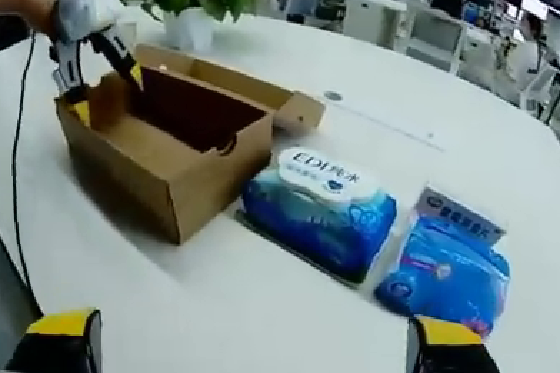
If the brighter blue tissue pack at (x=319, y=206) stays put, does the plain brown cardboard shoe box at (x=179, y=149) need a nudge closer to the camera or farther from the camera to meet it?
closer
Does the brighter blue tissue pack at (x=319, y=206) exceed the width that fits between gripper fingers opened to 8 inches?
no
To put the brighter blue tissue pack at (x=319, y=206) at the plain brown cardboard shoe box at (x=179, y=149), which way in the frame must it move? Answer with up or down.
up
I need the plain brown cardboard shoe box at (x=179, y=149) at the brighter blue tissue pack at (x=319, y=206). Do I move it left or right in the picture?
right
